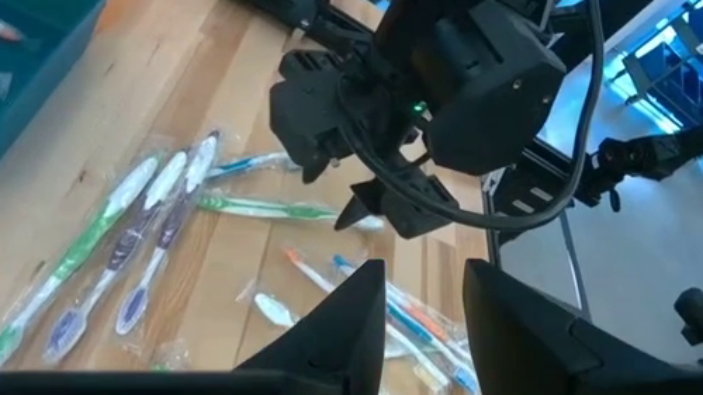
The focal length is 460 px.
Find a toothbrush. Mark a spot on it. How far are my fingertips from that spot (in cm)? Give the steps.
Where the fingertips would meet: pixel (431, 279), depth ≈ 11.0 cm
Toothbrush: pixel (69, 329), depth ≈ 27.6 cm
Ahead = object depth − fingertip depth = 27.6 − 11.0 = 16.6 cm
Right of the fingertips ≈ -20.6 cm
Down from the fingertips ≈ 6.0 cm
Total distance = √(ahead² + right² + down²) = √(16.6² + (-20.6)² + 6.0²) = 27.1 cm
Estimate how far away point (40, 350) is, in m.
0.263
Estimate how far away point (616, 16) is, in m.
0.547
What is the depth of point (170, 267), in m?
0.334
